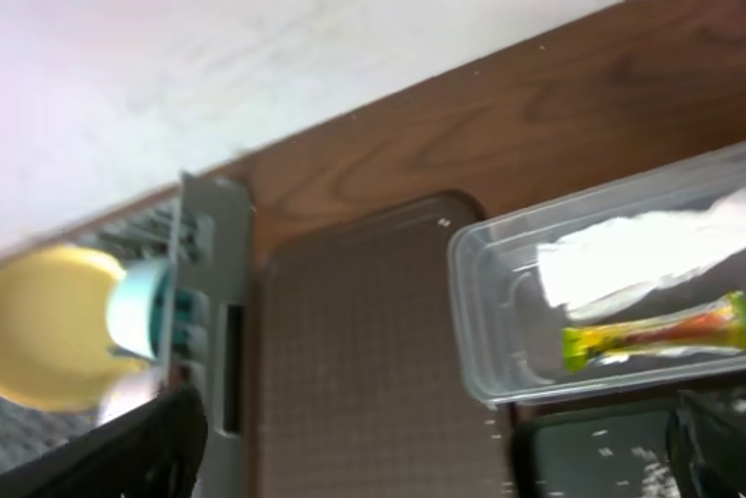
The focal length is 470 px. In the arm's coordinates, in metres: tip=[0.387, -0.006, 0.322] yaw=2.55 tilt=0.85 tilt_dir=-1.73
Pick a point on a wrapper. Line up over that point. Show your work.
Wrapper: at (658, 331)
Going straight down, the gripper lands at: (604, 418)
Gap right in the picture ≈ 0.048 m
Gap up in the picture ≈ 0.063 m
Picture right, in the arm's axes = (cos(yaw), sin(yaw)) = (cos(2.55), sin(2.55)) = (-0.830, 0.558)
Picture up, in the arm's axes = (-sin(yaw), cos(yaw)) = (-0.558, -0.830)
Move = gap right × picture right + gap up × picture up = 0.048 × (-0.830, 0.558) + 0.063 × (-0.558, -0.830) = (-0.075, -0.026) m
Goal = tip + move = (0.387, -0.006) + (-0.075, -0.026) = (0.312, -0.032) m
Distance to move = √((-0.075)² + (-0.026)²) = 0.079 m
Lined up to begin with (within 0.02 m)? 0.079 ≥ 0.02, so no
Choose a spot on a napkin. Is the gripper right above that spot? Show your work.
Napkin: at (665, 249)
Going straight down, the gripper lands at: (604, 418)
Gap right in the picture ≈ 0.061 m
Gap up in the picture ≈ 0.124 m
Picture right, in the arm's axes = (cos(yaw), sin(yaw)) = (cos(2.55), sin(2.55)) = (-0.830, 0.558)
Picture up, in the arm's axes = (-sin(yaw), cos(yaw)) = (-0.558, -0.830)
Move = gap right × picture right + gap up × picture up = 0.061 × (-0.830, 0.558) + 0.124 × (-0.558, -0.830) = (-0.120, -0.069) m
Goal = tip + move = (0.387, -0.006) + (-0.120, -0.069) = (0.267, -0.075) m
Distance to move = √((-0.120)² + (-0.069)²) = 0.138 m
Lined up (within 0.02 m)? 0.138 ≥ 0.02, so no
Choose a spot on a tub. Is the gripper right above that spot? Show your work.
Tub: at (469, 318)
Going straight down, the gripper lands at: (604, 418)
Gap right in the picture ≈ -0.080 m
Gap up in the picture ≈ 0.071 m
Picture right, in the arm's axes = (cos(yaw), sin(yaw)) = (cos(2.55), sin(2.55)) = (-0.830, 0.558)
Picture up, in the arm's axes = (-sin(yaw), cos(yaw)) = (-0.558, -0.830)
Move = gap right × picture right + gap up × picture up = -0.080 × (-0.830, 0.558) + 0.071 × (-0.558, -0.830) = (0.027, -0.104) m
Goal = tip + move = (0.387, -0.006) + (0.027, -0.104) = (0.414, -0.110) m
Distance to move = √(0.027² + (-0.104)²) = 0.107 m
Lined up (within 0.02 m)? 0.107 ≥ 0.02, so no
